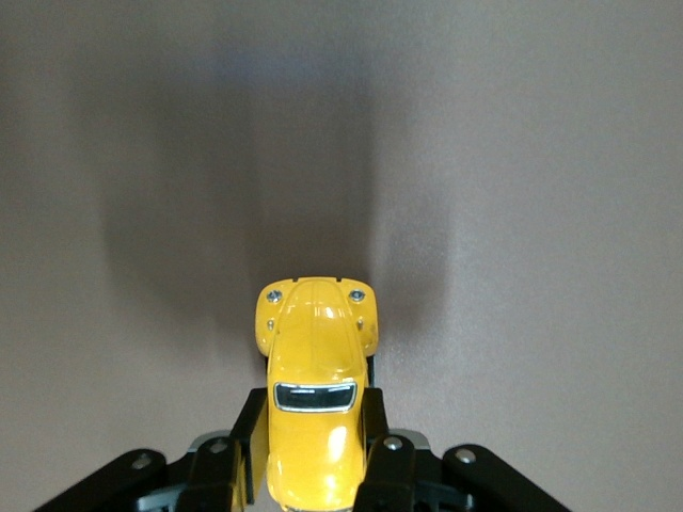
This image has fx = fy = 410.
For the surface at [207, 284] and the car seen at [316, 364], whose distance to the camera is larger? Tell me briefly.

The surface at [207, 284], by depth.

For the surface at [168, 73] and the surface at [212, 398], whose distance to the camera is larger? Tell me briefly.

The surface at [212, 398], by depth.

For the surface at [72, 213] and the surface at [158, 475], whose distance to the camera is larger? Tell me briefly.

The surface at [72, 213], by depth.

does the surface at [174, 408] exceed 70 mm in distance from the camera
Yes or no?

yes

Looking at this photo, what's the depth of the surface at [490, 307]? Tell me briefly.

I'd say 170 mm.

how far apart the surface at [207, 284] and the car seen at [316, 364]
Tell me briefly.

The distance is about 61 mm.

